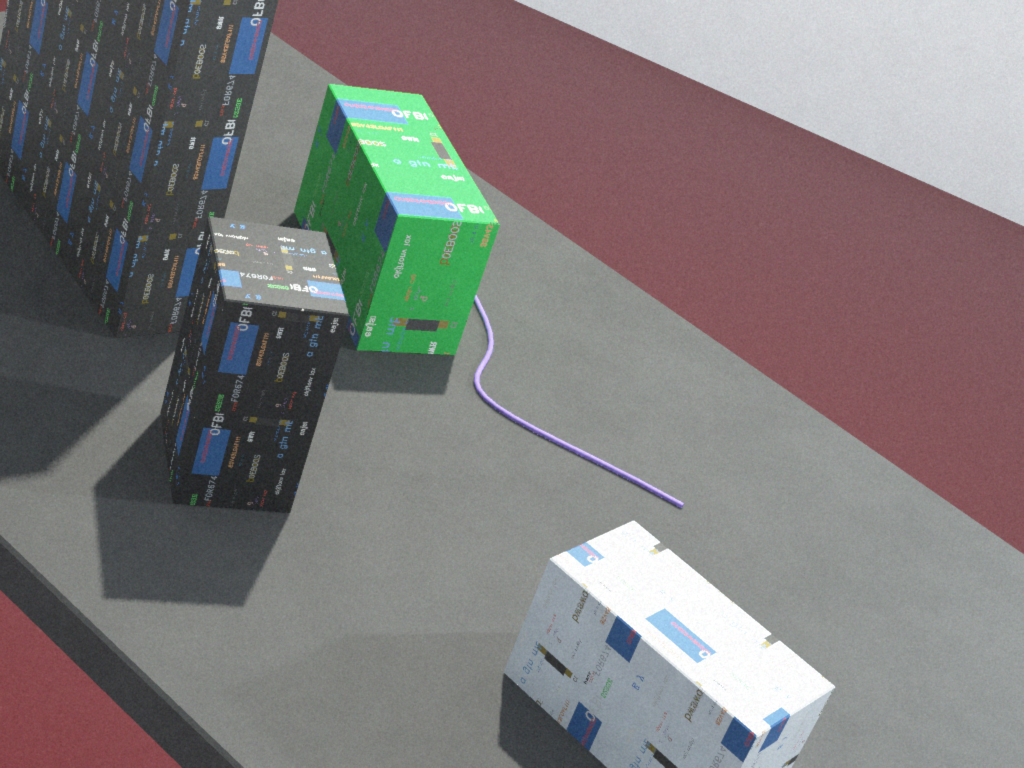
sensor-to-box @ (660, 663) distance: 33.1 inches
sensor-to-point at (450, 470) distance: 41.0 inches
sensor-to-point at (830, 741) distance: 37.3 inches
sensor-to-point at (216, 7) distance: 37.3 inches
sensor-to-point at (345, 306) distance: 35.6 inches
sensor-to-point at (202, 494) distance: 37.2 inches
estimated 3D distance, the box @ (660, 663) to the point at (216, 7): 16.0 inches
